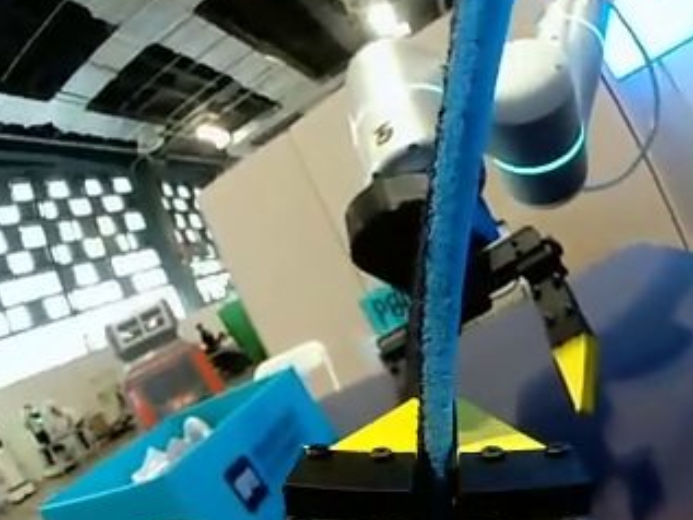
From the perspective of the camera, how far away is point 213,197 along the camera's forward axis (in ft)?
9.21

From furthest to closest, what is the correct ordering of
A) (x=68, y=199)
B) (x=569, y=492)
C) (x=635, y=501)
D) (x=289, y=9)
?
(x=68, y=199), (x=289, y=9), (x=635, y=501), (x=569, y=492)

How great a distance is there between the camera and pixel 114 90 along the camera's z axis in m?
6.53

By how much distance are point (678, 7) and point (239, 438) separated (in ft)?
6.25

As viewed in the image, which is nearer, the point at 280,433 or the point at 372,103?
the point at 372,103

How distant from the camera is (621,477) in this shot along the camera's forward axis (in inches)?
10.45

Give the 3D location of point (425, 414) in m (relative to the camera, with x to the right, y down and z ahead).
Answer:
(0.015, 0.031, 0.089)

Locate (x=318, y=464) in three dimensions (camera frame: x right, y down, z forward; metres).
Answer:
(-0.007, 0.040, 0.085)

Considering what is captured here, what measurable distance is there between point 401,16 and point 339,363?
635.4 centimetres

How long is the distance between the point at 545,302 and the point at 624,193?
6.343ft

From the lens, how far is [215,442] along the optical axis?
0.47 metres

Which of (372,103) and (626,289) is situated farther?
(626,289)

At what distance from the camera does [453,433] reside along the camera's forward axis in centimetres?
9.0

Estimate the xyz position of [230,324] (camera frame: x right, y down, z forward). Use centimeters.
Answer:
(-167.6, 92.3, 646.0)

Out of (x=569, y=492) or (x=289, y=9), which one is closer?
(x=569, y=492)

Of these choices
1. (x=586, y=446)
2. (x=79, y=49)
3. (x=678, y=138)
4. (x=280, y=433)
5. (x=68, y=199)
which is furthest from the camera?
(x=68, y=199)

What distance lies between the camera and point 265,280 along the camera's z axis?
2.72 meters

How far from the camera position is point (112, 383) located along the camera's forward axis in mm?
6847

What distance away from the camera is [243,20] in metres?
6.36

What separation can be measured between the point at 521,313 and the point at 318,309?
1.83 m

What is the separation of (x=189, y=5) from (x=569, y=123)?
665.3 centimetres

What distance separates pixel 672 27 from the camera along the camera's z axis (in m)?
1.26

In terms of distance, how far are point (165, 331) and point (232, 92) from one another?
5.41 m
